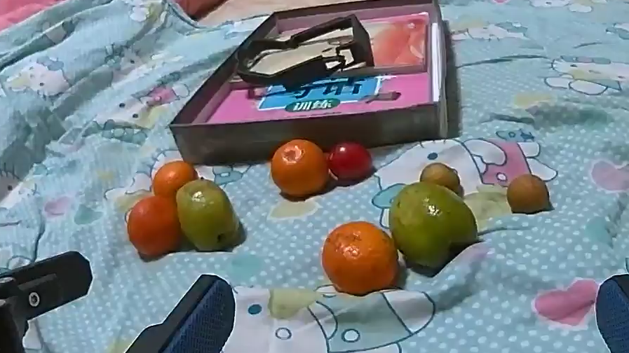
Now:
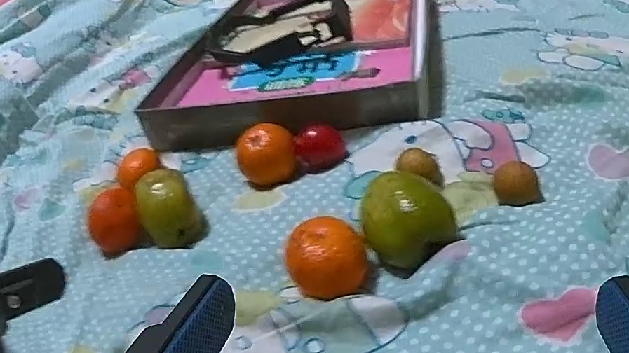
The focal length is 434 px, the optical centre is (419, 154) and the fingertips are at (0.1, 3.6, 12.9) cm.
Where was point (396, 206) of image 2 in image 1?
[425, 212]
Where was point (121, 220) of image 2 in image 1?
[162, 226]
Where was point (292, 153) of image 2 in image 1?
[324, 167]
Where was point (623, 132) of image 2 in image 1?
[622, 149]
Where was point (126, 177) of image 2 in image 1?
[163, 187]
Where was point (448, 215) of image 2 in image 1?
[470, 220]
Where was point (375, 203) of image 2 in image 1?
[404, 210]
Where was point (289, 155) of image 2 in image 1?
[322, 168]
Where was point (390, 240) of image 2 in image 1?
[418, 242]
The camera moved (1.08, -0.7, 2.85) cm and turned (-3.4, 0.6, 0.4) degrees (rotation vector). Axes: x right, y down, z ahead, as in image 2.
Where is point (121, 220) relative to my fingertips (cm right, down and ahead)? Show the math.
Match in image 1: (162, 226)
Lens distortion: too large to triangulate
Depth by eye ≈ 21.3 cm
Right of the camera ≈ -17.8 cm
Down from the camera ≈ 4.0 cm
Offset = (right, down, depth) - fingertips = (-17.8, 4.0, 21.3) - (0.1, 3.6, 12.9) = (-17.9, 0.4, 8.4) cm
Would the fingertips close on that exact spot? no
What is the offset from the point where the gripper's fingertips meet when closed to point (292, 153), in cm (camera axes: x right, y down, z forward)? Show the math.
Match in image 1: (324, 167)
Lens distortion: too large to triangulate
Depth by eye ≈ 26.0 cm
Right of the camera ≈ -7.9 cm
Down from the camera ≈ -0.1 cm
Offset = (right, down, depth) - fingertips = (-7.9, -0.1, 26.0) - (0.1, 3.6, 12.9) = (-8.0, -3.7, 13.1) cm
Would the fingertips close on that exact spot? no
